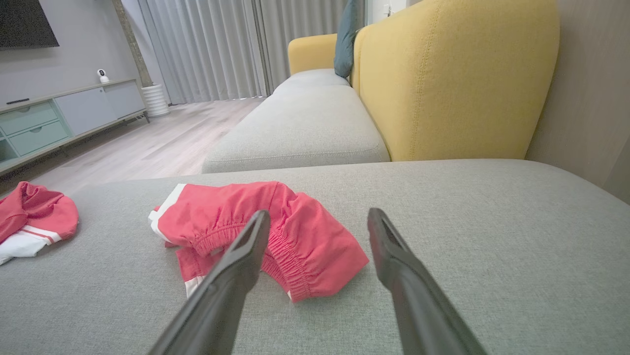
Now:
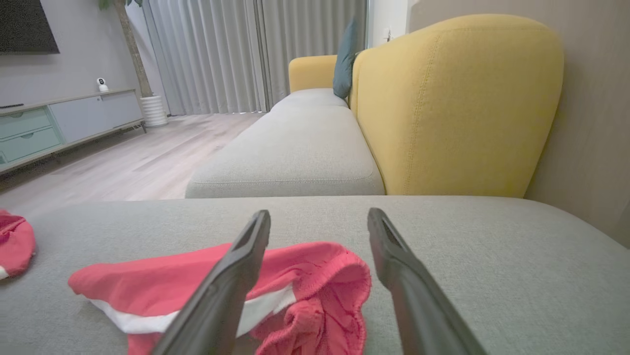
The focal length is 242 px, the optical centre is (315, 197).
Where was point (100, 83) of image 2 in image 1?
[101, 74]
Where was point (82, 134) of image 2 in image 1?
[88, 127]
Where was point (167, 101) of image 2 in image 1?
[167, 91]
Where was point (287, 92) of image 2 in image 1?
[288, 75]
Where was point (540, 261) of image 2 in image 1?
[533, 204]
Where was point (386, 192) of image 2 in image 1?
[391, 160]
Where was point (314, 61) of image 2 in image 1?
[314, 41]
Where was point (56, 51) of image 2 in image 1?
[55, 44]
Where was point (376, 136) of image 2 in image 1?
[381, 110]
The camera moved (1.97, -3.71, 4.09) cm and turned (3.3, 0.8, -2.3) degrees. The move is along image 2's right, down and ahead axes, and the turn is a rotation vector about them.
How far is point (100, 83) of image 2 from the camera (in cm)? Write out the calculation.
In image 1: (101, 74)
Lens distortion: too large to triangulate
Depth ≈ 254.8 cm
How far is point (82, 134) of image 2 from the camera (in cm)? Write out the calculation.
In image 1: (88, 127)
Lens distortion: too large to triangulate
Depth ≈ 208.8 cm
